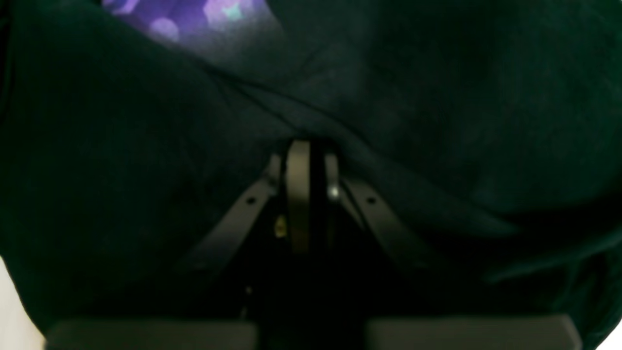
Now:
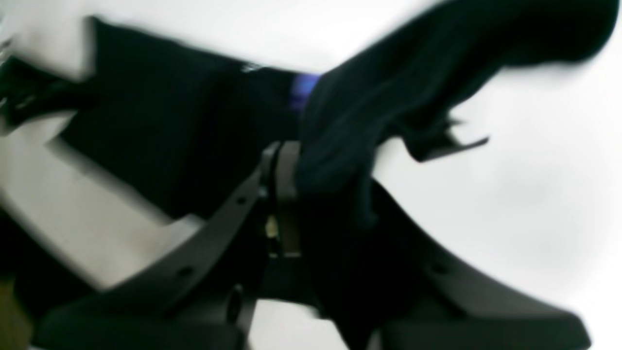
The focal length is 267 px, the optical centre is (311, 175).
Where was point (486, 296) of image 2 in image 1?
on the gripper
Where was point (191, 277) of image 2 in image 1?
on the gripper
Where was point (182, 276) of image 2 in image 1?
on the gripper
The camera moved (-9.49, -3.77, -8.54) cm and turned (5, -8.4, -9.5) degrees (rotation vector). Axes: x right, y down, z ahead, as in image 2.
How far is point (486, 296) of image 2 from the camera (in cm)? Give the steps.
In image 1: it moves with the camera, so can't triangulate
Depth ≈ 5.0 cm
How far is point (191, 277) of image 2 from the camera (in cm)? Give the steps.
In image 1: it moves with the camera, so can't triangulate
Depth ≈ 5.4 cm
